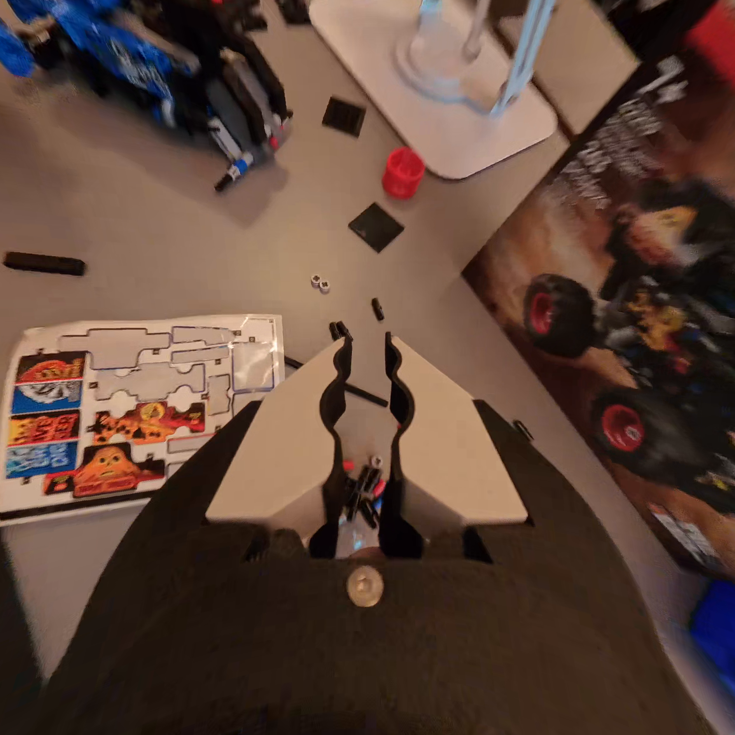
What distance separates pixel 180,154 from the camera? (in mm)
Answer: Pixel 180,154 sits about 232 mm away.
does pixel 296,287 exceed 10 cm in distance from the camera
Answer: Yes.
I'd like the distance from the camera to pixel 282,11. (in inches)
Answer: The depth is 11.1 in.
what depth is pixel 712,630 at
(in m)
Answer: Depth: 0.197 m.
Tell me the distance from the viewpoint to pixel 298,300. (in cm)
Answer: 22.0 cm or so.
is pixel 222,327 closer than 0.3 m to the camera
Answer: Yes.
